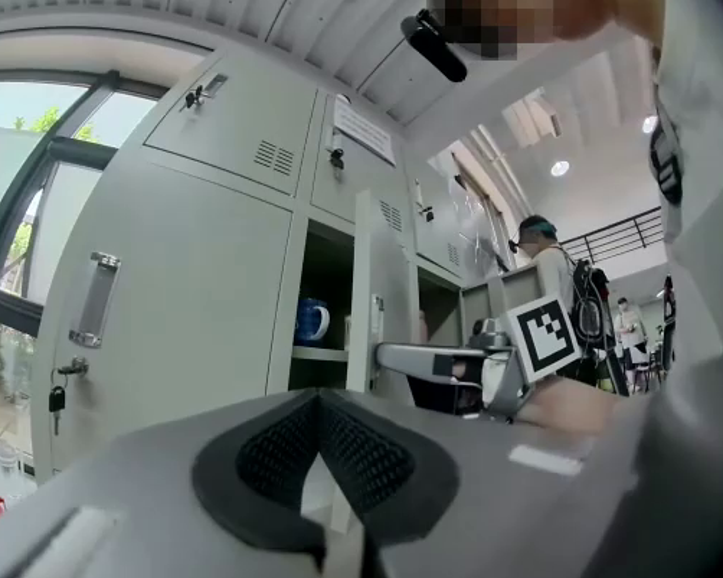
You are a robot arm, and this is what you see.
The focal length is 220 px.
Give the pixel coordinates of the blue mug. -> (310, 320)
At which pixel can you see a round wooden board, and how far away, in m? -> not found
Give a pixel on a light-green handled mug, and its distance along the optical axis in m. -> no light-green handled mug in this image
